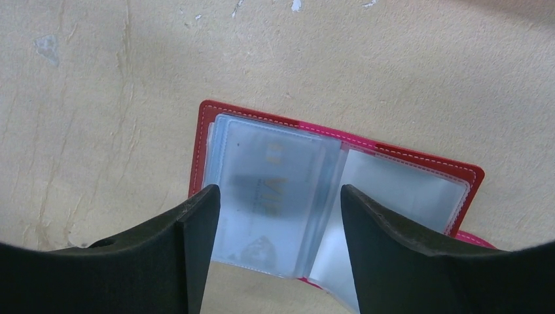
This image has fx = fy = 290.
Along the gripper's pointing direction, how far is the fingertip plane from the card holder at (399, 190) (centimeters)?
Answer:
0.6 centimeters
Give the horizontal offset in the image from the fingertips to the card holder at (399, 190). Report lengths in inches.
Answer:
2.6 inches to the right
